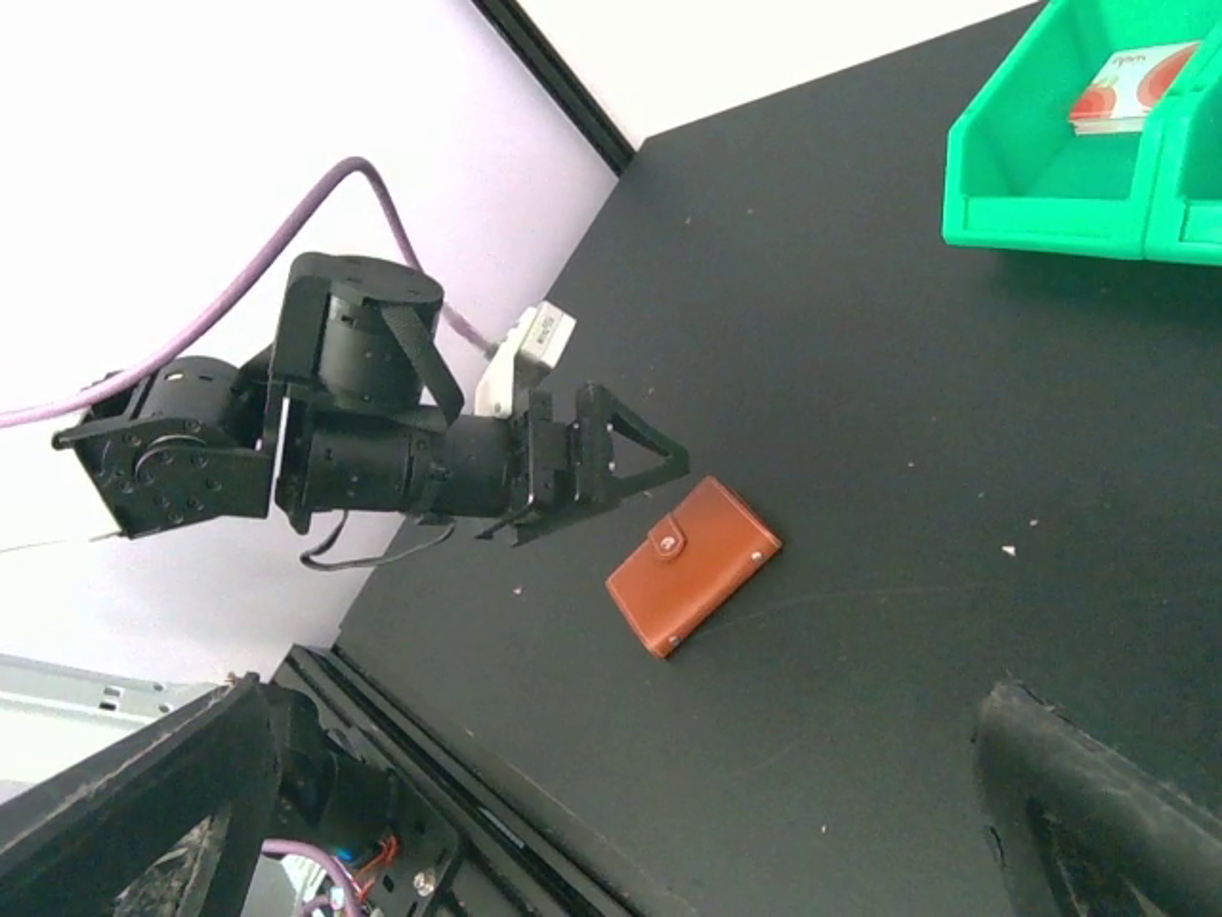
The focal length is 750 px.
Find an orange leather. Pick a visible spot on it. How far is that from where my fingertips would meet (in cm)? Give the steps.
Where the fingertips would meet: at (625, 721), depth ~ 9.6 cm
Orange leather: at (707, 545), depth ~ 47.7 cm
Ahead = object depth - fingertip depth = 47.7 - 9.6 = 38.1 cm
Right of the fingertips ~ 6.3 cm
Down from the fingertips ~ 2.0 cm
Total distance = sqrt(ahead**2 + right**2 + down**2) = sqrt(38.1**2 + 6.3**2 + 2.0**2) = 38.7 cm
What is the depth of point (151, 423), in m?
0.318
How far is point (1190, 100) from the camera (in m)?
0.341
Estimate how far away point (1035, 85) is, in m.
0.455
